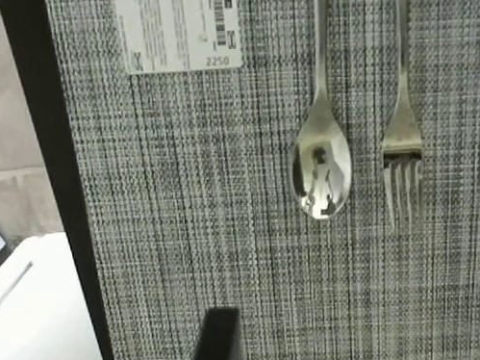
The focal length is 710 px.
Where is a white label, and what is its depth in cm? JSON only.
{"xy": [177, 14], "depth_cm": 35.6}
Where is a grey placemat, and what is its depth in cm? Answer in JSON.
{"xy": [434, 334], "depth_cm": 43.5}
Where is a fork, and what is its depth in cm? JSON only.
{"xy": [404, 137], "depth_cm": 37.9}
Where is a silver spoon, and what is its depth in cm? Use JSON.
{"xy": [322, 151], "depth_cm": 38.4}
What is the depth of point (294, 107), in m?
0.376
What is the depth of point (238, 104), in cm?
37.5
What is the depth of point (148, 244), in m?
0.412
